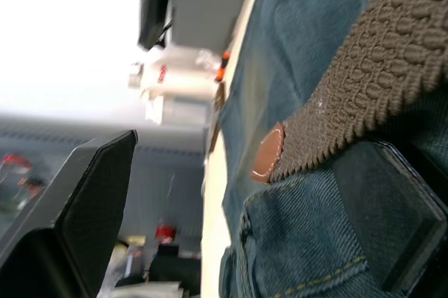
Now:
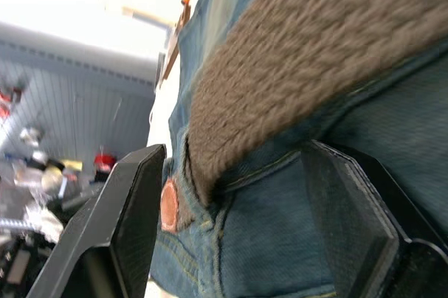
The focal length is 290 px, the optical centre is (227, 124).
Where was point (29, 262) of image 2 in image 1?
out of view
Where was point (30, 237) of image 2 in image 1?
out of view
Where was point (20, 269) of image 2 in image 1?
out of view
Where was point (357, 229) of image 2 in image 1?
on the gripper
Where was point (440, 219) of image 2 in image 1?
on the gripper
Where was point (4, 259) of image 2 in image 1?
out of view
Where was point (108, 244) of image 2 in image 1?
on the gripper
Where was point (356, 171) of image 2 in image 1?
on the gripper
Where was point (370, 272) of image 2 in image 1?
on the gripper
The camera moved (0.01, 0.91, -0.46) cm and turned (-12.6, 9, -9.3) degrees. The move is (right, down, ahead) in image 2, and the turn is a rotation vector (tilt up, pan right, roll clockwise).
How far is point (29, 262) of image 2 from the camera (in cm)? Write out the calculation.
In image 1: out of view, so can't triangulate
Depth by eye ≈ 21.0 cm
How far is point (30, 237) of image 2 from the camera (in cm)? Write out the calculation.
In image 1: out of view, so can't triangulate
Depth by eye ≈ 22.1 cm
